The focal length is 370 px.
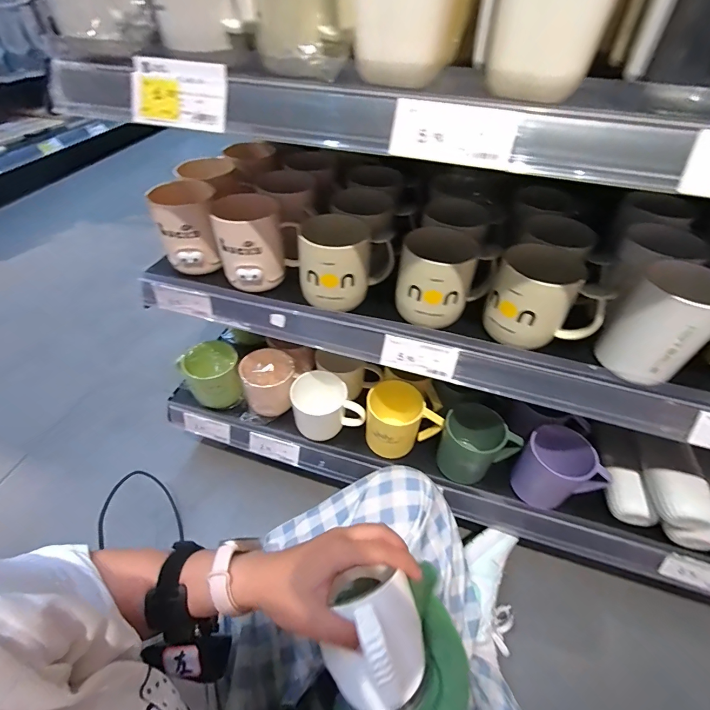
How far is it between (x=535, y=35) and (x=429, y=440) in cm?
48.3

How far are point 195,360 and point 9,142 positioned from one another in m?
1.63

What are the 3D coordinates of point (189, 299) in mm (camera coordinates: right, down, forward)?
(-227, -76, 509)

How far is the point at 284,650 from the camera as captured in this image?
41.4 centimetres

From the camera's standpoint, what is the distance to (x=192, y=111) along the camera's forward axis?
0.33 meters

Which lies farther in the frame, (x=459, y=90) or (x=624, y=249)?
(x=624, y=249)

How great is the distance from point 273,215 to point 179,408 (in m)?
0.39

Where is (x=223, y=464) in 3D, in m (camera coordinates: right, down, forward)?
(-0.258, 0.215, 0.723)

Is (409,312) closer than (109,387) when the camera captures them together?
Yes

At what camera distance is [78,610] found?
193 millimetres

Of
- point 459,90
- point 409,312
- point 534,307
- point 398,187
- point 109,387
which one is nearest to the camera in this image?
point 459,90

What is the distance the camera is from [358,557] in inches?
11.85

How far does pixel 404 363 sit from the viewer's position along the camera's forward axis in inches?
18.08

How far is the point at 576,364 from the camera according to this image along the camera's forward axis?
1.340ft

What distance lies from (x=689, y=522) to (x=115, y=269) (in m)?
1.38

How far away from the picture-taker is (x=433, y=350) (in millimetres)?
444

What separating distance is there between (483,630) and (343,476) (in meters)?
0.28

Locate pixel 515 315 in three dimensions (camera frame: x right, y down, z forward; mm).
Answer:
(175, -43, 403)

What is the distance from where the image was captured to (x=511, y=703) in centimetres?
44.0

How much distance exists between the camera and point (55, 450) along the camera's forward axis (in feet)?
2.49

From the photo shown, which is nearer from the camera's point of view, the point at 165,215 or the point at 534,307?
the point at 534,307

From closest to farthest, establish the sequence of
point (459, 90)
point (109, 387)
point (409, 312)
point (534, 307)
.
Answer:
point (459, 90), point (534, 307), point (409, 312), point (109, 387)

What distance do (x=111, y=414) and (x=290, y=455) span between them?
0.49 metres
